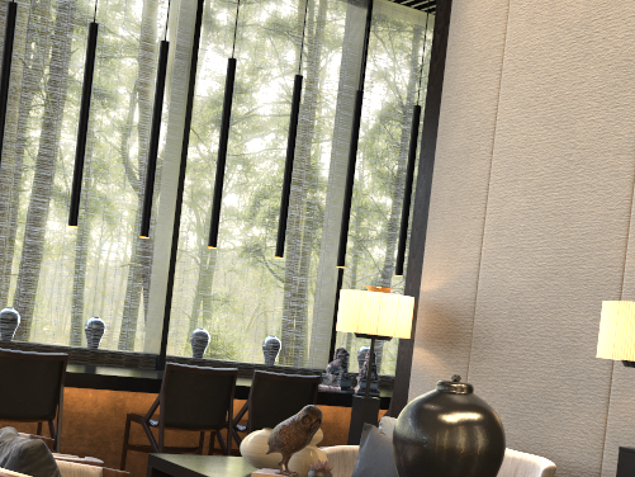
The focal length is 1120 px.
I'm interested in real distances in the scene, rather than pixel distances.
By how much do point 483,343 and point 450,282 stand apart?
42cm

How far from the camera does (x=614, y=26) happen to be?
4840 millimetres

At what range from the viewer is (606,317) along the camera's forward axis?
3.99 metres

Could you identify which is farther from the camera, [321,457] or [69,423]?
[69,423]

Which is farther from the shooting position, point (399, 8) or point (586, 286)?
point (399, 8)

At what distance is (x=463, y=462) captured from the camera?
2.87m

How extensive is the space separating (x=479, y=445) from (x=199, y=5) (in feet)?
21.4

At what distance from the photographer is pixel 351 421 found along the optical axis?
560 cm

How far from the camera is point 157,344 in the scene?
8665 millimetres

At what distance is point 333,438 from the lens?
26.1 feet

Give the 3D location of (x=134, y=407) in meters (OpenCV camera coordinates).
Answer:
(-1.18, 1.09, 7.23)

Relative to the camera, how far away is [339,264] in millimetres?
8043

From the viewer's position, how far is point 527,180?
5177 millimetres

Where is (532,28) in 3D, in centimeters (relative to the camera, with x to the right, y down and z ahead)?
(101, -97, 532)

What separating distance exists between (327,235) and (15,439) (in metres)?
6.22

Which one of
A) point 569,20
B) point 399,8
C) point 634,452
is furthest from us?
point 399,8

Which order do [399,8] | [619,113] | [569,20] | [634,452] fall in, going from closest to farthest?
[634,452]
[619,113]
[569,20]
[399,8]

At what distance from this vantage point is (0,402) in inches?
240

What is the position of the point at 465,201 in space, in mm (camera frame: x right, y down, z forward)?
(734, -182, 5566)

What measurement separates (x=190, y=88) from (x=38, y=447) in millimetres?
5872

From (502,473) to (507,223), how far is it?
1.25m

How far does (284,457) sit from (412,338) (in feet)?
6.46

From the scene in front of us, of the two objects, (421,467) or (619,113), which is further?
(619,113)
